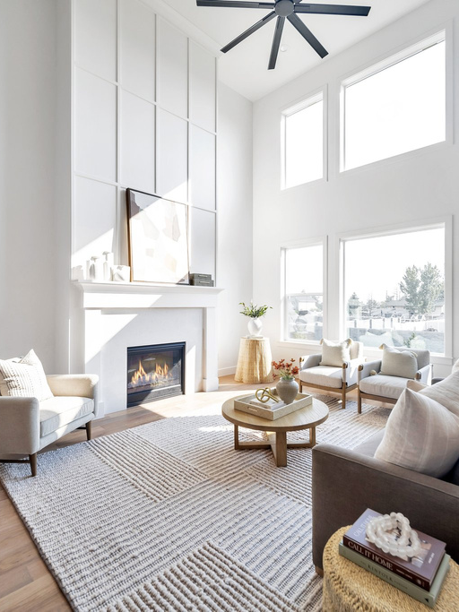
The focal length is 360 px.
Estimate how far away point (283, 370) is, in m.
2.891
